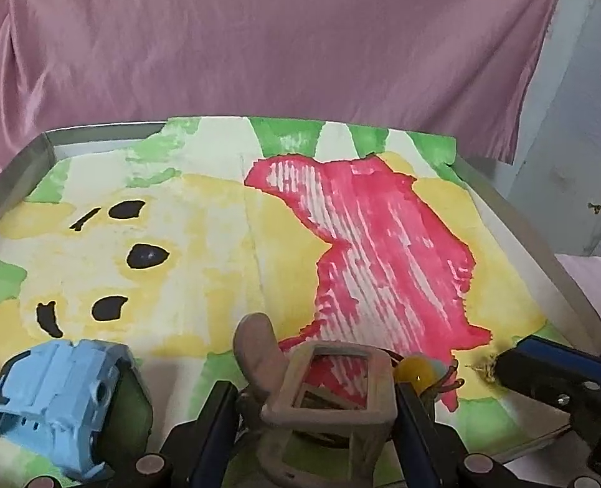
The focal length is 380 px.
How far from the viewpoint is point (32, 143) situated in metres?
0.219

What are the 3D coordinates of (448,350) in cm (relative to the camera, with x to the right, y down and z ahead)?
(7.5, 5.3, 18.0)

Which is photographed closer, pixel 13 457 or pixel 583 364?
pixel 13 457

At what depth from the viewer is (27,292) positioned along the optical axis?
0.160 m

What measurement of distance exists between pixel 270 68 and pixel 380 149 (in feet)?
2.034

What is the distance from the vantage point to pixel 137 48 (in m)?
0.681

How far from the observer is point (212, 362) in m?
0.152

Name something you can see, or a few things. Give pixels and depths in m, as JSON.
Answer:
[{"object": "watch case", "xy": [320, 421], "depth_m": 0.097}, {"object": "paper", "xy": [208, 233], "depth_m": 0.218}]

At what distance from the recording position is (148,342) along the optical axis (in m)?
0.154

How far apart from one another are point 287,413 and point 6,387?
0.083 metres

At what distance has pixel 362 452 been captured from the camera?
0.098 m

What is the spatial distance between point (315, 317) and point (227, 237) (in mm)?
73

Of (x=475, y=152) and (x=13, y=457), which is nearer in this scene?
(x=13, y=457)

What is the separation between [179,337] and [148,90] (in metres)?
0.744

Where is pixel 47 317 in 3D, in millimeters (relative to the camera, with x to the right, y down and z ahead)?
(-122, 31, 152)

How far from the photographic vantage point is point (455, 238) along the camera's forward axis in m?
0.262

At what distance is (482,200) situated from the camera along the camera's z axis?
0.286 m

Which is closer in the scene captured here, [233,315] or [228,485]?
[228,485]
